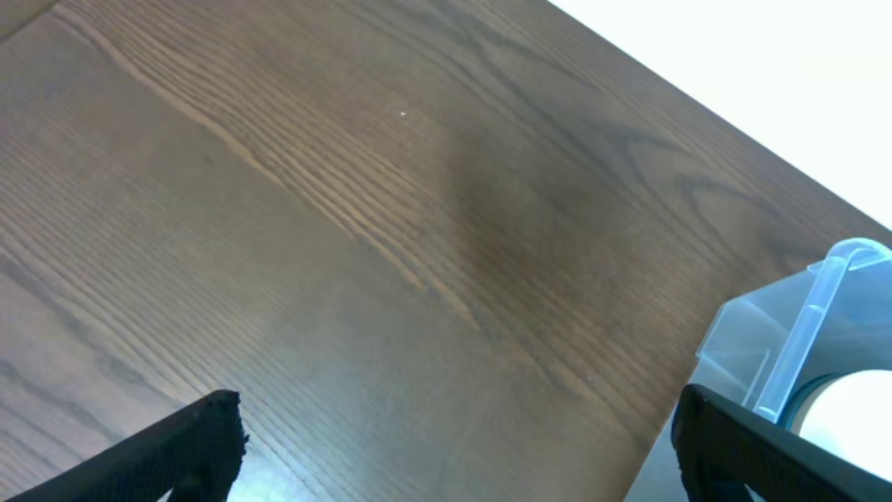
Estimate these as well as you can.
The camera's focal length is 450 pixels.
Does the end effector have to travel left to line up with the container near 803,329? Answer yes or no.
No
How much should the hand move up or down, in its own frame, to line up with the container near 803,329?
Down 0.100 m
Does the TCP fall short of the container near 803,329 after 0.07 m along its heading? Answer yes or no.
Yes
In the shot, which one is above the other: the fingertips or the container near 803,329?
The container near 803,329
